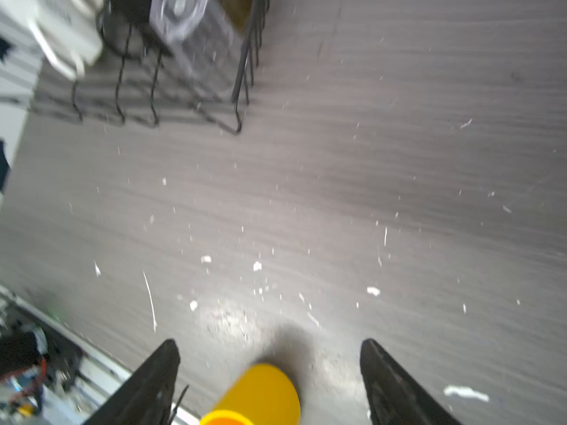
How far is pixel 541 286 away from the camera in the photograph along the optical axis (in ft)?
0.73

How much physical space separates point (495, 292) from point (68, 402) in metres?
0.59

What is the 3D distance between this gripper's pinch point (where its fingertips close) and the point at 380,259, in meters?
0.20

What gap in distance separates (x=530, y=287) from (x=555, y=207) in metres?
0.07

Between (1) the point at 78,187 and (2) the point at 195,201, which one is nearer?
(2) the point at 195,201

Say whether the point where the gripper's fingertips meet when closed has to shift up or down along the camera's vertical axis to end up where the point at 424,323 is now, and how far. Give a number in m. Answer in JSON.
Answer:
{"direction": "down", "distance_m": 0.052}

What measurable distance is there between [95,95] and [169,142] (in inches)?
7.96

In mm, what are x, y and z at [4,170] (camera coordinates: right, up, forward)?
(-599, 84, 482)

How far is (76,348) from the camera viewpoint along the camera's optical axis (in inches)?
13.98

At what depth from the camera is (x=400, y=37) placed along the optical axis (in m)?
0.29

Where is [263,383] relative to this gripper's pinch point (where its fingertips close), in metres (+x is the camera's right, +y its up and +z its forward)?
(-0.021, -0.110, 0.145)

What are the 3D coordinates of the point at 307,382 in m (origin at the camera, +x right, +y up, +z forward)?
(0.026, -0.178, 0.266)

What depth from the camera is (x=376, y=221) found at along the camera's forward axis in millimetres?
267

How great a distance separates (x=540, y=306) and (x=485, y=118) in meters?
0.17

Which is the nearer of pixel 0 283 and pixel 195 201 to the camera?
pixel 195 201

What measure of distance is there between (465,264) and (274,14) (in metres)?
0.38

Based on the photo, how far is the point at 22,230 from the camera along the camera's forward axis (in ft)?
1.42

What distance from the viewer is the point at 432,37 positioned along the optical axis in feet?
0.91

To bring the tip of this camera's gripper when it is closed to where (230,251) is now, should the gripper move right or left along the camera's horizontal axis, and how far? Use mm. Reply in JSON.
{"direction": "left", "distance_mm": 72}

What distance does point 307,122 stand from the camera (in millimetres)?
304

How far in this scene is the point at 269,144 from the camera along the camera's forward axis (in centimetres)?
31.4

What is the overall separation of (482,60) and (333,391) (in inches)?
14.27

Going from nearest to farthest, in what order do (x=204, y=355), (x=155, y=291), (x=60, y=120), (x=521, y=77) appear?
(x=521, y=77), (x=204, y=355), (x=155, y=291), (x=60, y=120)

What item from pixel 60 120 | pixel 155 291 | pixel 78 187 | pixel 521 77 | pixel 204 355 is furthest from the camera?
pixel 60 120

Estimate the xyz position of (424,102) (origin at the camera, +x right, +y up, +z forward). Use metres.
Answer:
(0.154, 0.112, 0.269)

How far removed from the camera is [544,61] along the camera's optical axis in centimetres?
24.4

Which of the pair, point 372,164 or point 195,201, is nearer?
point 372,164
